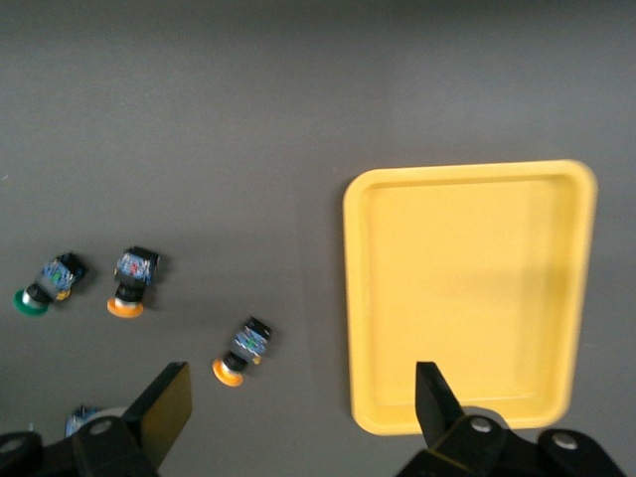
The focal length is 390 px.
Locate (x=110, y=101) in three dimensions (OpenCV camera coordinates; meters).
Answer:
(-0.227, -0.150, 0.413)

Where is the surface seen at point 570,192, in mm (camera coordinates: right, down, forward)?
(272, -52, 415)

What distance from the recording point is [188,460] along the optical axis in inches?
21.14

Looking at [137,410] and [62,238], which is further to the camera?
[62,238]

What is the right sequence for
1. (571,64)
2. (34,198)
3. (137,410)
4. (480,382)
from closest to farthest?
(137,410), (571,64), (34,198), (480,382)

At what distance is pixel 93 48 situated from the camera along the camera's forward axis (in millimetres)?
399

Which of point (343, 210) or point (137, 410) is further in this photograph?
point (343, 210)

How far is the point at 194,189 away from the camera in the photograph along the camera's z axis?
43.7cm

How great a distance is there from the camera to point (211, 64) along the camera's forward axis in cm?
40.2

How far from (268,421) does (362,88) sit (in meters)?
0.437

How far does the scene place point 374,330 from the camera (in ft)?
1.559

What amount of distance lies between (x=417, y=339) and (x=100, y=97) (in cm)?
45.8

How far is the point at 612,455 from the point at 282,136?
0.614 metres

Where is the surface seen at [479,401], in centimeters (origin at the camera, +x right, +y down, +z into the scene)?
(20.8, 21.2, 49.9)

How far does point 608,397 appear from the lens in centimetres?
50.2

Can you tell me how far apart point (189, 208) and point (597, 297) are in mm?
502

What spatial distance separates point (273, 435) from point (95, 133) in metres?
0.440

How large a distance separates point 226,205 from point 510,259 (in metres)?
0.338

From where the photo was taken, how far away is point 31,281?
469 millimetres

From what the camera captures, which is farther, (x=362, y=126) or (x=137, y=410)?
(x=362, y=126)

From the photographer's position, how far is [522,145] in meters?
0.419

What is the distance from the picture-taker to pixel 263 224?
1.465 ft

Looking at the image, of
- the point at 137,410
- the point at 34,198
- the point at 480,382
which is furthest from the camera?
the point at 480,382
